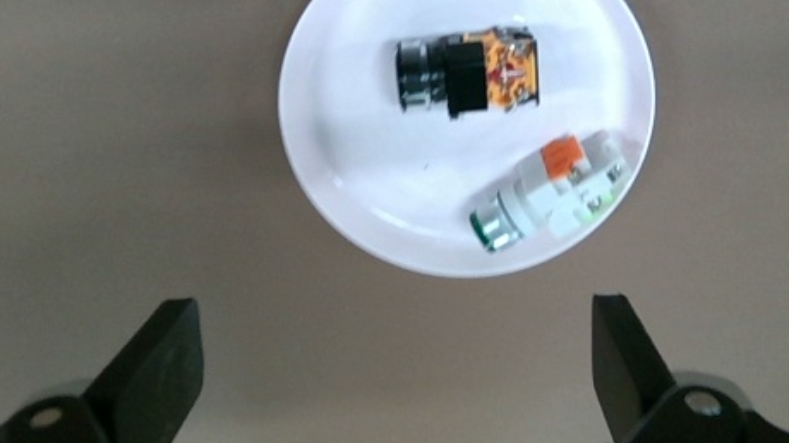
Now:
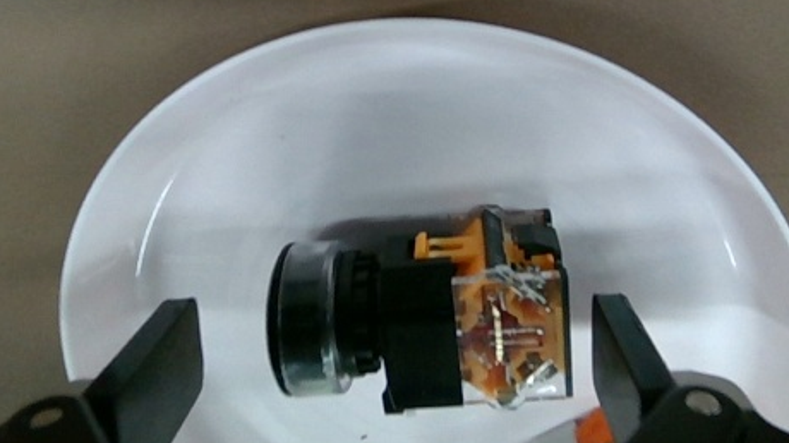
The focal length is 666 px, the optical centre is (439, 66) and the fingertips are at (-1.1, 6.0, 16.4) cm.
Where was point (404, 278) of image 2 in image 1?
[459, 48]
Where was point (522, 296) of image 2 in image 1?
[516, 53]
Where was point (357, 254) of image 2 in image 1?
[435, 43]
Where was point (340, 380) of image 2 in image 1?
[429, 102]
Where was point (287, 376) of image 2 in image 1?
[406, 94]
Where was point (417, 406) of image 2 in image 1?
[466, 109]
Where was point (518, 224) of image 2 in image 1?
[512, 29]
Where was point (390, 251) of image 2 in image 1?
[451, 39]
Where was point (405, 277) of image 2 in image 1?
[460, 48]
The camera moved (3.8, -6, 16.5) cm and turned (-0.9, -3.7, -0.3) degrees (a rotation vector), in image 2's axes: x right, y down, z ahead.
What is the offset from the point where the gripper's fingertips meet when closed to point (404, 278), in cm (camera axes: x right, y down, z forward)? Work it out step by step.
In image 1: (459, 48)
Lens distortion: small
With the camera's turn undone = (459, 48) rotated by (0.9, 3.7, 0.3) degrees = (502, 38)
Parallax in y = 38 - 278 = -240 px
Pixels from centre = 38 - 66 = -28 px
Depth = (focal length * move down - pixels from centre * move ahead) / parallax = (666 * (-6) - (-28) * 16.5) / (-240) = (-3996 - (-462)) / (-240) = -3534 / (-240) = 14.7 cm
Right of the camera = (x - centre x) * depth / focal length = (404 - 439) * 14.7 / 666 = -0.8 cm
Down from the camera = (y - centre y) * depth / focal length = (278 - 66) * 14.7 / 666 = 4.7 cm
From the fingertips = (right, down, depth) - fingertips = (-0.8, 4.7, 14.7) - (-1.1, 6.0, 16.4) = (0.3, -1.3, -1.7) cm
Is that point where the fingertips would close? maybe
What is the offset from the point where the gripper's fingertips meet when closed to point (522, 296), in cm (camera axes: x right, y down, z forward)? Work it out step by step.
In image 1: (516, 53)
Lens distortion: small
With the camera's turn undone = (516, 53) rotated by (0.9, 3.7, 0.3) degrees = (560, 43)
Parallax in y = 43 - 296 = -253 px
Pixels from centre = 43 - 66 = -23 px
Depth = (focal length * move down - pixels from centre * move ahead) / parallax = (666 * (-6) - (-23) * 16.5) / (-253) = (-3996 - (-379.5)) / (-253) = -3616.5 / (-253) = 14.3 cm
Right of the camera = (x - centre x) * depth / focal length = (522 - 439) * 14.3 / 666 = 1.8 cm
Down from the camera = (y - centre y) * depth / focal length = (296 - 66) * 14.3 / 666 = 4.9 cm
From the fingertips = (right, down, depth) - fingertips = (1.8, 4.9, 14.3) - (-1.1, 6.0, 16.4) = (2.9, -1.1, -2.1) cm
Is that point where the fingertips would close? maybe
